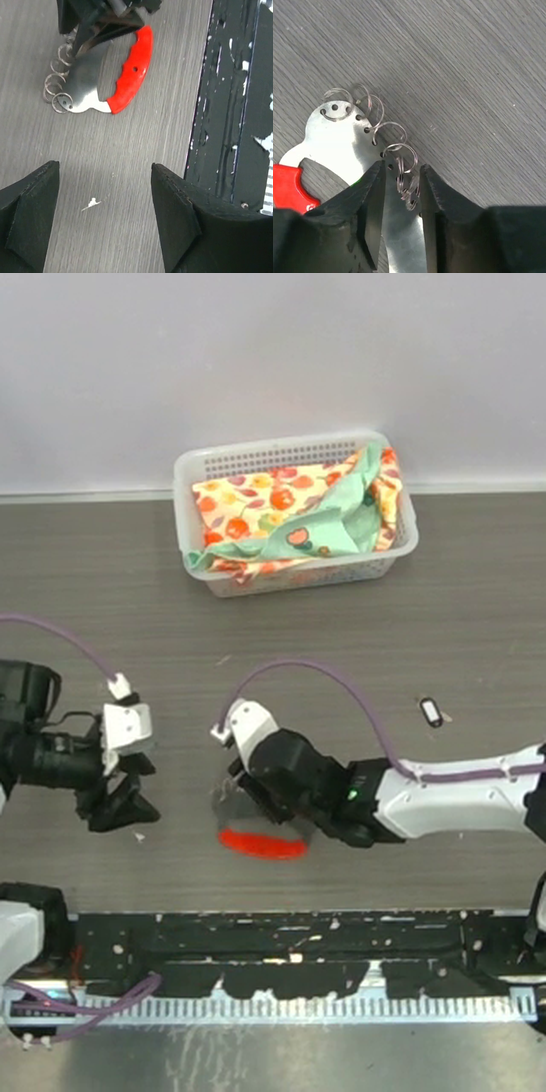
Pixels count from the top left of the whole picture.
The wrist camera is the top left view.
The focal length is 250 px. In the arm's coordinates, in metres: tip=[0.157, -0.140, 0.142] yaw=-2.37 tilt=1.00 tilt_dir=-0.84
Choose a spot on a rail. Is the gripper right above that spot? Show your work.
Rail: pixel (231, 113)
Going straight down, the gripper lands at: (97, 167)
Gap right in the picture ≈ 0.165 m
Gap up in the picture ≈ 0.066 m
Picture right, in the arm's axes = (cos(yaw), sin(yaw)) = (cos(-2.37), sin(-2.37)) = (-0.717, -0.697)
Picture up, in the arm's axes = (-sin(yaw), cos(yaw)) = (0.697, -0.717)
Move = gap right × picture right + gap up × picture up = 0.165 × (-0.717, -0.697) + 0.066 × (0.697, -0.717) = (-0.072, -0.162) m
Target = tip + move = (0.157, -0.140) + (-0.072, -0.162) = (0.085, -0.302) m
Length of the move = √((-0.072)² + (-0.162)²) = 0.177 m
Lined up (within 0.02 m)? 0.177 ≥ 0.02, so no
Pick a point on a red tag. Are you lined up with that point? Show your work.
Red tag: pixel (132, 68)
Going straight down, the gripper lands at: (97, 167)
Gap right in the picture ≈ 0.040 m
Gap up in the picture ≈ 0.117 m
Picture right, in the arm's axes = (cos(yaw), sin(yaw)) = (cos(-2.37), sin(-2.37)) = (-0.717, -0.697)
Picture up, in the arm's axes = (-sin(yaw), cos(yaw)) = (0.697, -0.717)
Move = gap right × picture right + gap up × picture up = 0.040 × (-0.717, -0.697) + 0.117 × (0.697, -0.717) = (0.053, -0.112) m
Target = tip + move = (0.157, -0.140) + (0.053, -0.112) = (0.210, -0.252) m
Length of the move = √(0.053² + (-0.112)²) = 0.124 m
Lined up (within 0.02 m)? 0.124 ≥ 0.02, so no
